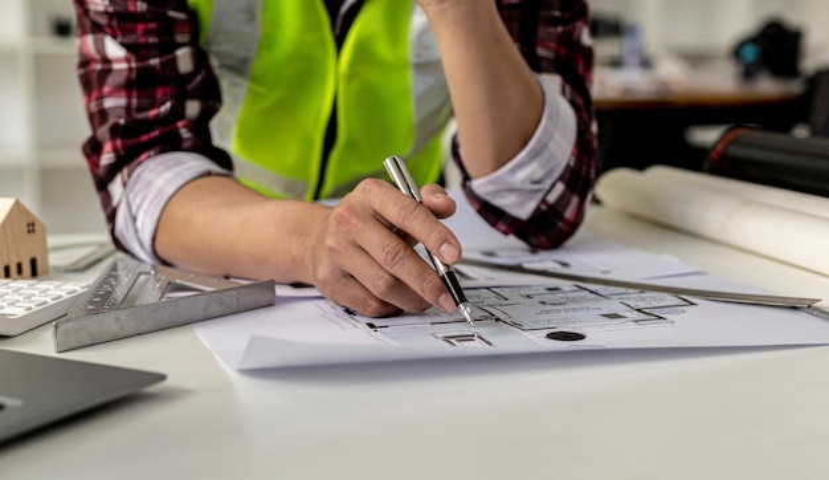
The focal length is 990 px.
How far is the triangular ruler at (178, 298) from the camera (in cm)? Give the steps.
Opposite edges: (52, 331), (273, 282)
True span ≈ 15.3 cm
Apparent span = √((273 − 52)² + (331 − 282)²) = 226 px
Depth = focal length × true span / apparent span = 990 × 15.3 / 226 = 67.0 cm
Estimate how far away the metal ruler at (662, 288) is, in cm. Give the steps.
Opposite edges: (465, 263), (815, 304)
True span ≈ 26.2 cm
Apparent span = √((815 − 465)² + (304 − 263)²) = 352 px
Depth = focal length × true span / apparent span = 990 × 26.2 / 352 = 73.7 cm
